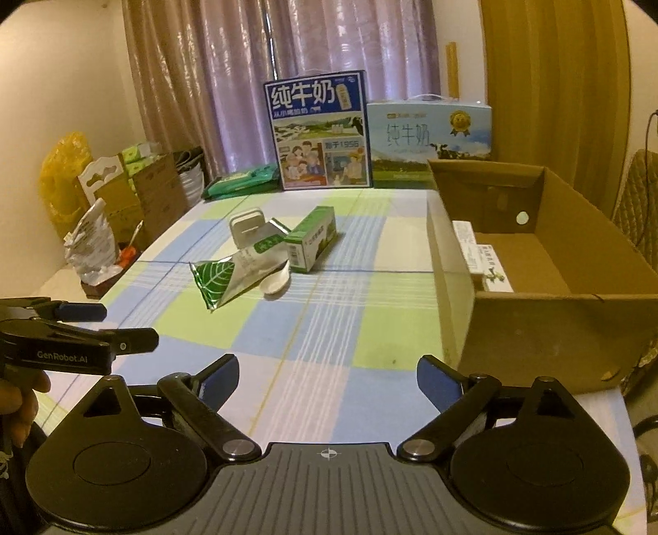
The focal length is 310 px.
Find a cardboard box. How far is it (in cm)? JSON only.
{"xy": [579, 318], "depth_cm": 16.9}
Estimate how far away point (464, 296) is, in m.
0.21
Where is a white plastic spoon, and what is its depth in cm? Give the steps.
Position in the image: (275, 281)
Endpoints: (262, 292), (289, 271)
Apparent span = sqrt((289 - 262)^2 + (292 - 271)^2) = 34 px
Physical span: about 5.2 cm
Distance from the camera = focal length * physical span / apparent span = 310 * 5.2 / 34 = 47.4 cm
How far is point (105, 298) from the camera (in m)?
0.47
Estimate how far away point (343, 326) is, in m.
0.36
